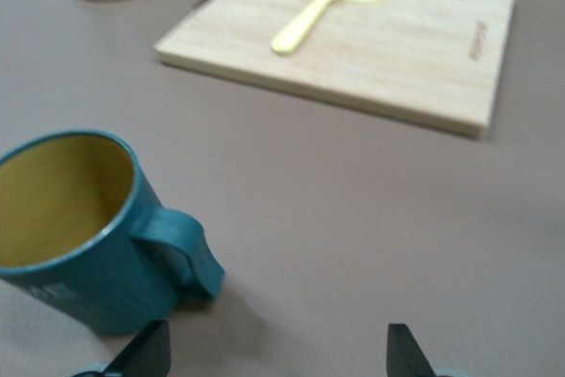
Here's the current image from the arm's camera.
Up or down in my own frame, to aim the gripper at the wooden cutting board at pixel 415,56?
Up.
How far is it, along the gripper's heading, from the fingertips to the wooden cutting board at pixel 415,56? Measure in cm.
20.5 centimetres.
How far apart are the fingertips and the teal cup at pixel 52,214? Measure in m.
0.153 metres.
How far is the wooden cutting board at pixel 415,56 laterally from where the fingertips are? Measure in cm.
Right: 11.8 centimetres.
